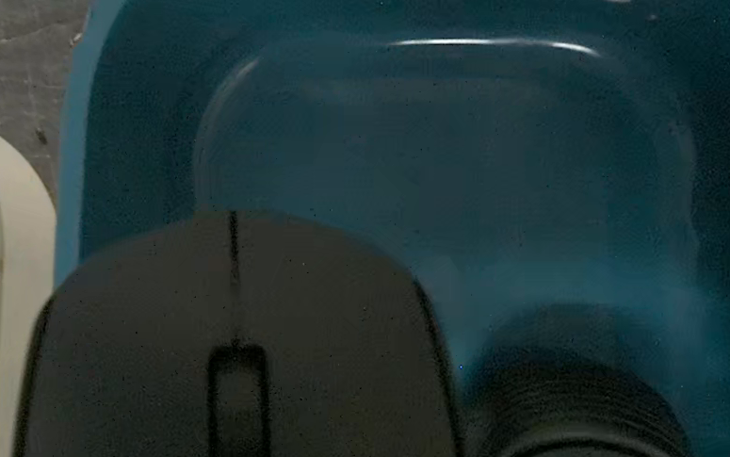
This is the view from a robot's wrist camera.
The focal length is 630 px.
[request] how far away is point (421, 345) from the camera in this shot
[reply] Around 3.6 in
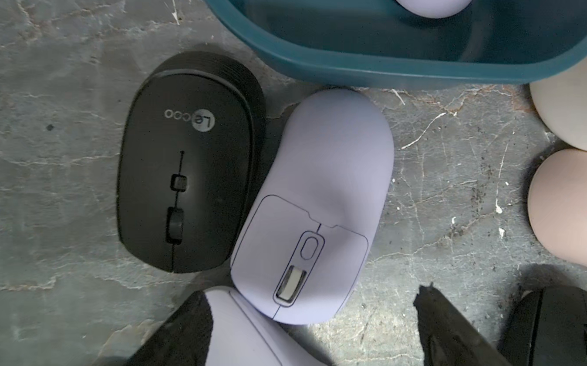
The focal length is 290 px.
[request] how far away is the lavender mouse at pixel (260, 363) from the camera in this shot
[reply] Around 5.3 in
